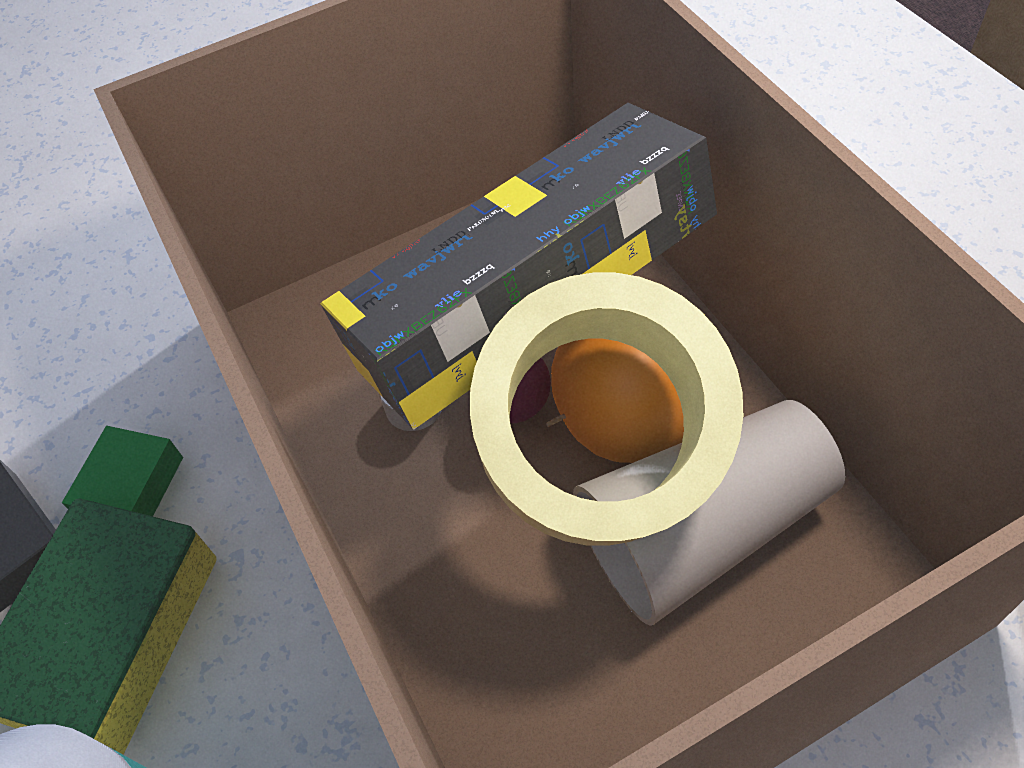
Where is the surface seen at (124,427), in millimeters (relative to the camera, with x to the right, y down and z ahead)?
(-222, 25, 543)

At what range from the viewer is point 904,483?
447mm

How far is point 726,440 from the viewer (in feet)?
1.189

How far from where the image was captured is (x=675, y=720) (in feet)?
1.402

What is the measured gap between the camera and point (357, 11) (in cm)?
47.4

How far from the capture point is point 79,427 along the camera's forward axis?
54.5 centimetres

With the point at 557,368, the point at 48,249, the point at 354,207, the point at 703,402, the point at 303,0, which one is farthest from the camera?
the point at 303,0

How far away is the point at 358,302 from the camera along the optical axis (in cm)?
39.4

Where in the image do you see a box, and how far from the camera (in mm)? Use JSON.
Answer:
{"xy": [519, 250], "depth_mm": 389}

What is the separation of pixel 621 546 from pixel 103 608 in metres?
0.247

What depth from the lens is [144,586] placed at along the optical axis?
0.446 meters

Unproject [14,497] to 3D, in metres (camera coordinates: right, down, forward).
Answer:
(-0.260, 0.059, 0.496)

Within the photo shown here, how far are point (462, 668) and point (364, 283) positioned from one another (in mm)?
187

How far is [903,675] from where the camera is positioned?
1.310 ft

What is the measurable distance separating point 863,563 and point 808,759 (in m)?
0.098

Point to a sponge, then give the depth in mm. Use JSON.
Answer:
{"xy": [99, 621], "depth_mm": 438}

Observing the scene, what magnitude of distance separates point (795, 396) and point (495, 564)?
0.599 feet

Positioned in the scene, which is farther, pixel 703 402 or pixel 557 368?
pixel 557 368

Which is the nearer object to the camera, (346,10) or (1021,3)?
(346,10)
